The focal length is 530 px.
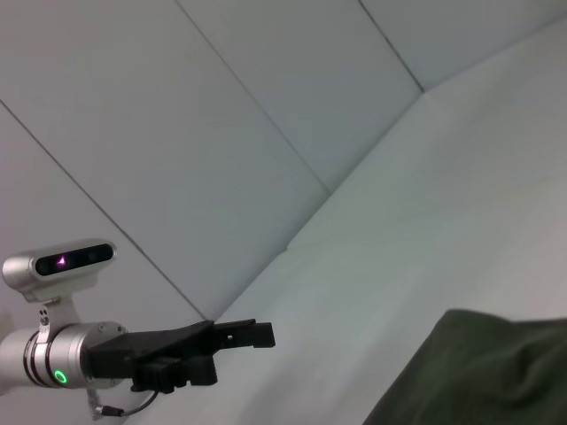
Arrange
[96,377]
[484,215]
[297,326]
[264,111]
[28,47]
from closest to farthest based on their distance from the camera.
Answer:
[96,377] → [484,215] → [297,326] → [28,47] → [264,111]

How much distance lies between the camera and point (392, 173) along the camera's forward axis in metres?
0.982

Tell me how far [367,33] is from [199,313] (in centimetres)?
77.0

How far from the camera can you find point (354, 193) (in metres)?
1.047

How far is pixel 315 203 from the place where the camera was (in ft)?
3.798

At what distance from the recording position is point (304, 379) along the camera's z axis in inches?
22.47

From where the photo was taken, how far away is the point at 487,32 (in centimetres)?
115.0

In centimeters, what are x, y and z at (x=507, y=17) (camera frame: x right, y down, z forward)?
(44.5, -40.4, 110.5)

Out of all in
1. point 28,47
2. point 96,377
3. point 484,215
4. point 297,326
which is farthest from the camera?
point 28,47

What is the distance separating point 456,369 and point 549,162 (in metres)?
0.354

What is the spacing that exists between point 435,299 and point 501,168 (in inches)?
9.36

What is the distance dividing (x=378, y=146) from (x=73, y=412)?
809 mm

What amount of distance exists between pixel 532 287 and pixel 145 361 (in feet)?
1.035

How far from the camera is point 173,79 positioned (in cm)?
104.1

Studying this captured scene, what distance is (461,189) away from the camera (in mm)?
705

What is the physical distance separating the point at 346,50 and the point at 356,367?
35.88 inches

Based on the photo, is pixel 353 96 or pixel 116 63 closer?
pixel 116 63

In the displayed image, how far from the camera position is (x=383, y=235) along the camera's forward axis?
75.6 cm

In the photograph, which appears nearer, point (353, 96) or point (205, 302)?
point (205, 302)

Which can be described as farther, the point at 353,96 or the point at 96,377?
the point at 353,96

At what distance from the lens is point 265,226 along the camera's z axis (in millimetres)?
1089

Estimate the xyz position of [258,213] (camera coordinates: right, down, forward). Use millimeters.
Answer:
(-61, -3, 1086)

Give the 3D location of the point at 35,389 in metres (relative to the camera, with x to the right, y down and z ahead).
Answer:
(-0.390, 0.269, 0.836)
